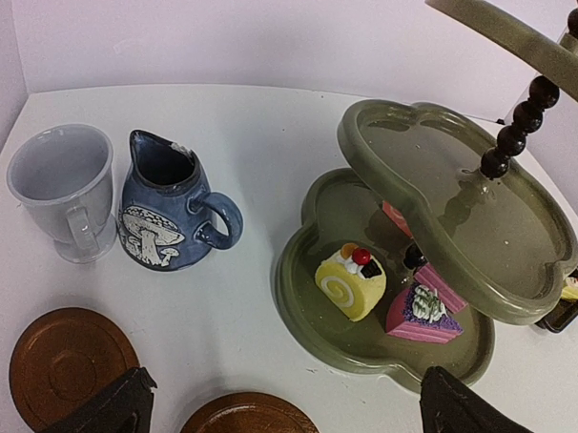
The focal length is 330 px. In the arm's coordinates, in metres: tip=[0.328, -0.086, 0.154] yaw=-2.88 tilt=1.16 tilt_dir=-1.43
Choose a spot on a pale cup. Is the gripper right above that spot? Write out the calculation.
Pale cup: pixel (62, 185)
Where the gripper would land: (235, 423)
Gap right in the picture ≈ -0.176 m
Gap up in the picture ≈ 0.158 m
Picture right, in the arm's axes = (cos(yaw), sin(yaw)) = (cos(-2.88), sin(-2.88)) = (-0.966, -0.259)
Picture up, in the arm's axes = (-sin(yaw), cos(yaw)) = (0.259, -0.966)
Move = gap right × picture right + gap up × picture up = -0.176 × (-0.966, -0.259) + 0.158 × (0.259, -0.966) = (0.211, -0.107) m
New position = tip + move = (0.328, -0.086) + (0.211, -0.107) = (0.539, -0.193) m
Distance to move = √(0.211² + (-0.107)²) = 0.237 m
Lined up (within 0.02 m)? 0.237 ≥ 0.02, so no
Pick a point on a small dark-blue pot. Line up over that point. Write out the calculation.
Small dark-blue pot: pixel (169, 203)
Where the gripper would land: (235, 423)
Gap right in the picture ≈ -0.068 m
Gap up in the picture ≈ 0.137 m
Picture right, in the arm's axes = (cos(yaw), sin(yaw)) = (cos(-2.88), sin(-2.88)) = (-0.966, -0.259)
Picture up, in the arm's axes = (-sin(yaw), cos(yaw)) = (0.259, -0.966)
Move = gap right × picture right + gap up × picture up = -0.068 × (-0.966, -0.259) + 0.137 × (0.259, -0.966) = (0.101, -0.115) m
New position = tip + move = (0.328, -0.086) + (0.101, -0.115) = (0.429, -0.201) m
Distance to move = √(0.101² + (-0.115)²) = 0.153 m
Lined up before moving (within 0.02 m)? 0.153 ≥ 0.02, so no
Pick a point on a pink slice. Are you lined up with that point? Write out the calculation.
Pink slice: pixel (423, 315)
Where the gripper would land: (235, 423)
Gap right in the picture ≈ 0.156 m
Gap up in the picture ≈ 0.089 m
Picture right, in the arm's axes = (cos(yaw), sin(yaw)) = (cos(-2.88), sin(-2.88)) = (-0.966, -0.259)
Picture up, in the arm's axes = (-sin(yaw), cos(yaw)) = (0.259, -0.966)
Move = gap right × picture right + gap up × picture up = 0.156 × (-0.966, -0.259) + 0.089 × (0.259, -0.966) = (-0.128, -0.126) m
New position = tip + move = (0.328, -0.086) + (-0.128, -0.126) = (0.200, -0.212) m
Distance to move = √((-0.128)² + (-0.126)²) = 0.180 m
Lined up (within 0.02 m)? 0.180 ≥ 0.02, so no
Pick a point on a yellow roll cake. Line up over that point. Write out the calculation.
Yellow roll cake: pixel (350, 278)
Where the gripper would land: (235, 423)
Gap right in the picture ≈ 0.081 m
Gap up in the picture ≈ 0.113 m
Picture right, in the arm's axes = (cos(yaw), sin(yaw)) = (cos(-2.88), sin(-2.88)) = (-0.966, -0.259)
Picture up, in the arm's axes = (-sin(yaw), cos(yaw)) = (0.259, -0.966)
Move = gap right × picture right + gap up × picture up = 0.081 × (-0.966, -0.259) + 0.113 × (0.259, -0.966) = (-0.049, -0.130) m
New position = tip + move = (0.328, -0.086) + (-0.049, -0.130) = (0.279, -0.216) m
Distance to move = √((-0.049)² + (-0.130)²) = 0.139 m
Lined up before moving (within 0.02 m)? 0.139 ≥ 0.02, so no
